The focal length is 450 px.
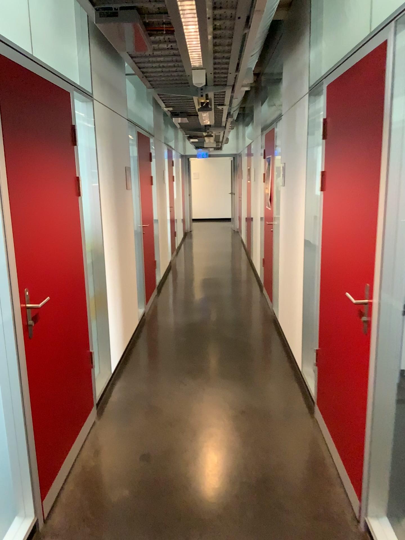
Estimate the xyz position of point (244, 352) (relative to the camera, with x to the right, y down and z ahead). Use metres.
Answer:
(0.40, 0.81, 4.14)

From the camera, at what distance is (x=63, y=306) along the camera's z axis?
2.49 metres

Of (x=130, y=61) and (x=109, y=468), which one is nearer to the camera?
(x=109, y=468)

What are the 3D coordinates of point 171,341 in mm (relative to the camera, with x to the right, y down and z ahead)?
(-302, 763, 4422)

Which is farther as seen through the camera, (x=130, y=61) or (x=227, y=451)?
(x=130, y=61)

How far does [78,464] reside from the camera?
102 inches

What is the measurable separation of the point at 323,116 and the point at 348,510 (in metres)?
2.18

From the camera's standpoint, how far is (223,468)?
2521mm

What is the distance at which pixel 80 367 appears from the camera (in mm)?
2797

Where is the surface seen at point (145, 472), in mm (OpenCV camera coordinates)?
(-311, 1155, 2496)

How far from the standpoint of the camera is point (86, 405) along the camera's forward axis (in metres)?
2.91

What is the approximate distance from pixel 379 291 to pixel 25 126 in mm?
1672

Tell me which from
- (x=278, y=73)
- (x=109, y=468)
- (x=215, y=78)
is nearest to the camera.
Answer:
(x=109, y=468)

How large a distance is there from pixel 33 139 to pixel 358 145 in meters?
1.49

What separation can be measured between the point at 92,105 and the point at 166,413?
7.44 ft

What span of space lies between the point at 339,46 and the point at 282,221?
1.82 meters

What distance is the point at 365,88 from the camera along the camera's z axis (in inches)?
75.6

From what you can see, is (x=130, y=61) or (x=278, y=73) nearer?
(x=130, y=61)

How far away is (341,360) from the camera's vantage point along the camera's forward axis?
2.37m

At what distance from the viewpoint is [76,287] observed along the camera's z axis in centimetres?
272

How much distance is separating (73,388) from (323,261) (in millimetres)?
1654

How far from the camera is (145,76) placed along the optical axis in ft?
11.4

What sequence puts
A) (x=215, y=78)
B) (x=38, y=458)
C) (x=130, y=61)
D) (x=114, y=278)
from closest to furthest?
(x=38, y=458) → (x=130, y=61) → (x=215, y=78) → (x=114, y=278)
